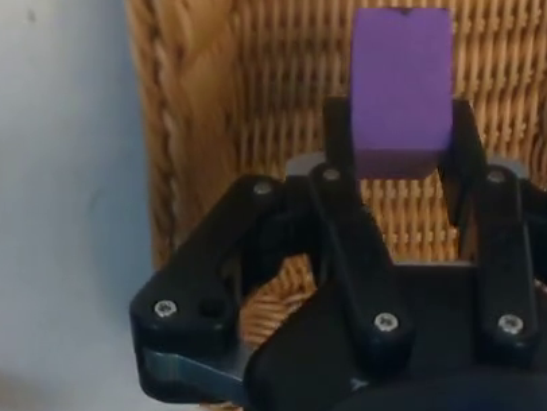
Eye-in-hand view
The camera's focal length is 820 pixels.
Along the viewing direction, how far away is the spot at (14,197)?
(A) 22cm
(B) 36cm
B

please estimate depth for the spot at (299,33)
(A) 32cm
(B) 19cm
A

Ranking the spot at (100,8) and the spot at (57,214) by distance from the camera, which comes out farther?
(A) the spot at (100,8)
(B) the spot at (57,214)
B

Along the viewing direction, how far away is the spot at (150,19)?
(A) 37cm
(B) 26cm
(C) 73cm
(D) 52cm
B

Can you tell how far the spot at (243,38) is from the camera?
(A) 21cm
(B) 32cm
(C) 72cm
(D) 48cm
B

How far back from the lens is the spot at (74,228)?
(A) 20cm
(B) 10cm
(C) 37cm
C

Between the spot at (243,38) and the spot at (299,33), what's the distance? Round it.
2cm

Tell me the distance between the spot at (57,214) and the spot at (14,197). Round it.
2cm

